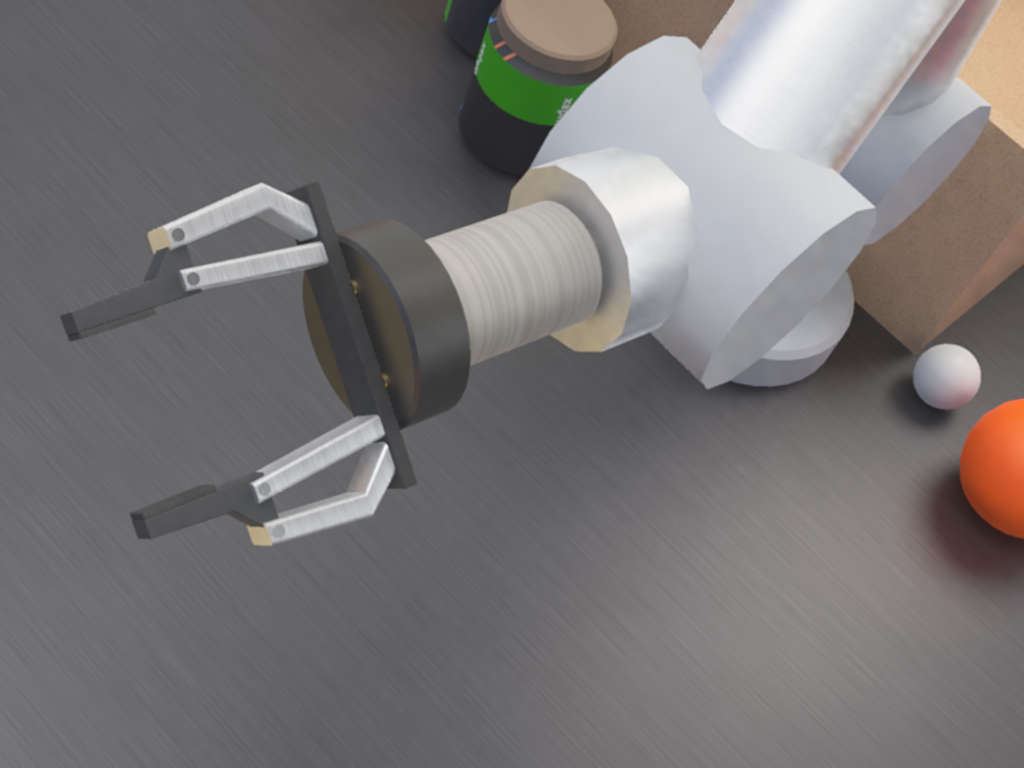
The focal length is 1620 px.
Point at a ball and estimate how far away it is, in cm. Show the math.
Position in the image: (947, 376)
Endpoints: (917, 391), (976, 361)
Size in pixels = √((976 − 917)² + (391 − 361)²) = 66 px
Real size ≈ 3.9 cm
Depth = focal length × real size / size in pixels = 1620 × 3.9 / 66 = 95.7 cm
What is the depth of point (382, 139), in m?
1.01
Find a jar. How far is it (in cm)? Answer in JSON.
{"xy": [532, 75], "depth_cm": 94.9}
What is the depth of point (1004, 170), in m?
0.91
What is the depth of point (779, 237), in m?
0.60
